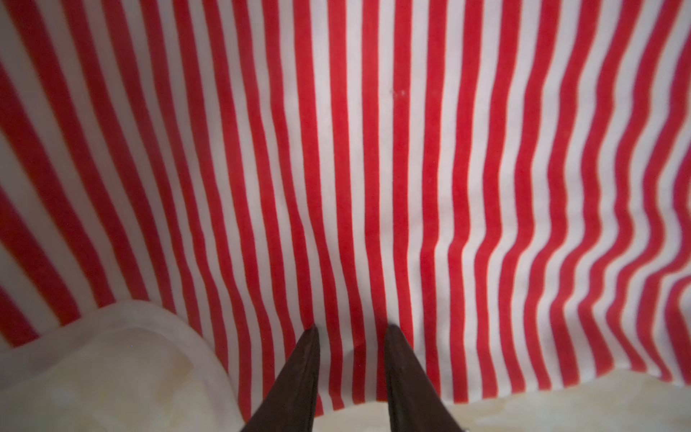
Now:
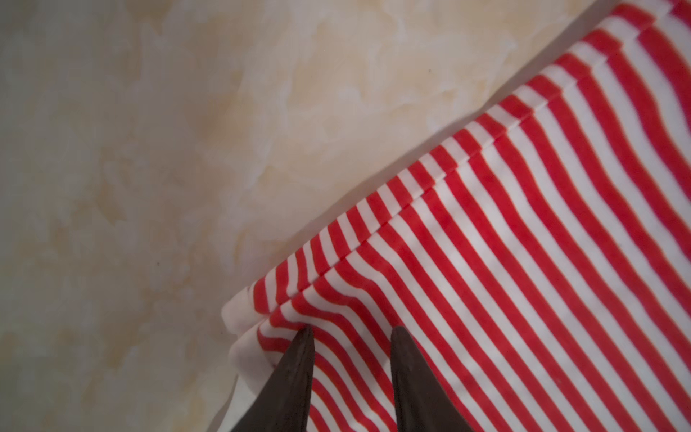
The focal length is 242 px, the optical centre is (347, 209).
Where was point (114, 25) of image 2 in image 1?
out of view
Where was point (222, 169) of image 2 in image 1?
out of view
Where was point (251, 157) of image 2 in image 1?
out of view
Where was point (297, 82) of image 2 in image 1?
out of view
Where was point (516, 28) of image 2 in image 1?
out of view
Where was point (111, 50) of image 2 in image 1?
out of view
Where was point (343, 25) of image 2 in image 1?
out of view
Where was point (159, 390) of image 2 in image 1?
out of view
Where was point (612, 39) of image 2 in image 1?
out of view
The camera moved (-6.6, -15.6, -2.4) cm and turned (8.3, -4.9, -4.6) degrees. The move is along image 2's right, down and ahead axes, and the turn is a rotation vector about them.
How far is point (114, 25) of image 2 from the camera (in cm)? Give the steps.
Match in image 1: out of view, so can't triangulate
Depth by eye ≈ 10.7 cm
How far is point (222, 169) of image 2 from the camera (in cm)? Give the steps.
Match in image 1: out of view, so can't triangulate
Depth by eye ≈ 10.7 cm
